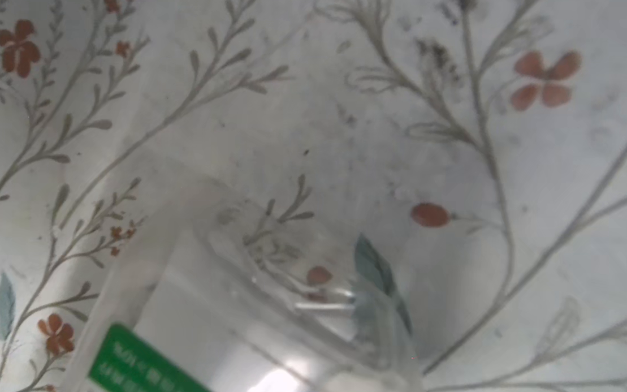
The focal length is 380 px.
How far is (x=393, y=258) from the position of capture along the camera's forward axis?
0.345ft

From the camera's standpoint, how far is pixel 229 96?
9.4cm

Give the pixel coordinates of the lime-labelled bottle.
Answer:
[273, 322]

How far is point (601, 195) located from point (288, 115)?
0.068m

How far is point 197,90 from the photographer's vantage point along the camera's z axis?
0.308ft

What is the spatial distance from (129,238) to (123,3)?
6.1cm

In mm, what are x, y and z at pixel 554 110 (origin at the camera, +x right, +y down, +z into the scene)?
(47, -16, 95)

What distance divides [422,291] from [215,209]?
0.057m

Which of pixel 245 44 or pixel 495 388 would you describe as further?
pixel 495 388

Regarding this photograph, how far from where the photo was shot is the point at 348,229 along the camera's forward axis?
10.3 cm

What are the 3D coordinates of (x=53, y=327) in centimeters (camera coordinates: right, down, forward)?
(-9.1, 4.4, 11.5)

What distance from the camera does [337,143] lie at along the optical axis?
9.7cm

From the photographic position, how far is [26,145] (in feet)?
0.321

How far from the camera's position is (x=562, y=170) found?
0.099 meters

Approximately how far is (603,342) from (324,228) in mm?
68

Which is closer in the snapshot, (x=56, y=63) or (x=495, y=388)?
(x=56, y=63)

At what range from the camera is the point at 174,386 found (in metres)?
0.066
